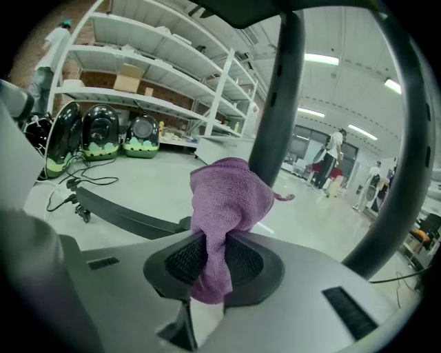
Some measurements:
| range to the cloth seen at (224, 200) | 9.7cm |
| range to the post seen at (280, 103) | 10.6cm |
| range to the point at (254, 105) | 220.7cm |
| range to the point at (241, 170) | 10.4cm |
| range to the point at (153, 90) | 120.3cm |
